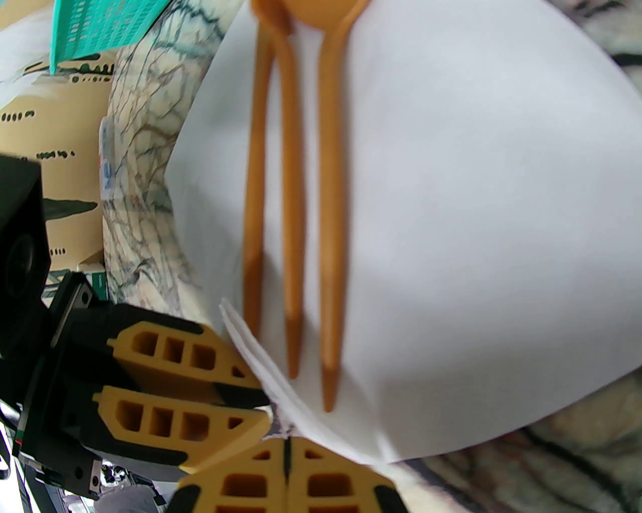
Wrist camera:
Operator: In this image, which is closer: the thin white napkin at pixel x=452, y=225 or pixel x=140, y=127?
Robot: The thin white napkin at pixel x=452, y=225, I think.
Operator: dist pixel x=473, y=231 to the thin white napkin at pixel x=452, y=225?
Robot: Around 0.6 centimetres.
Operator: please estimate depth for pixel x=412, y=402
Robot: Close to 8.8 centimetres.
Operator: What's the length of the vector from pixel x=412, y=402 to pixel x=68, y=392?
Robot: approx 11.6 centimetres
Operator: How far is pixel x=64, y=132 beyond pixel x=491, y=337 as seen from the camera?
Robot: Pixel x=64, y=132 is 40.6 centimetres farther back.
Operator: From the camera's point of view, which is nearer: pixel x=473, y=231 or pixel x=68, y=392?
Robot: Pixel x=473, y=231 is closest.
Operator: please estimate depth for pixel x=27, y=260
Robot: Looks like 7.5 centimetres.
Operator: From pixel x=140, y=127, how far is pixel x=27, y=260?
Robot: Roughly 25.1 centimetres.
